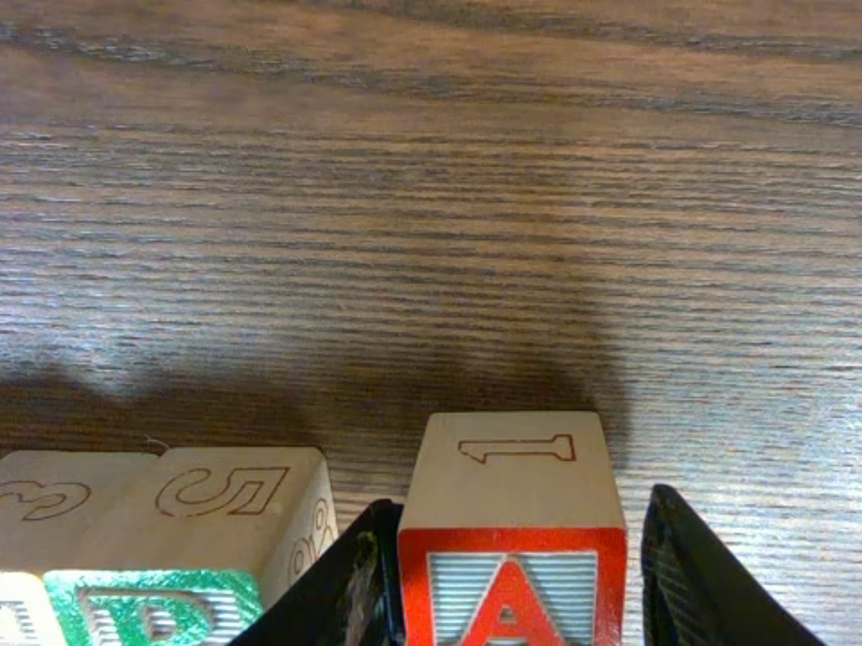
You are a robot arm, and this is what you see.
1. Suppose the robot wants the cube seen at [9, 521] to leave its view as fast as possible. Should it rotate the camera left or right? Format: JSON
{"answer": "right"}
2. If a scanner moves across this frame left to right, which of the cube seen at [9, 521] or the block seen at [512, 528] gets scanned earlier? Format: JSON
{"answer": "the cube"}
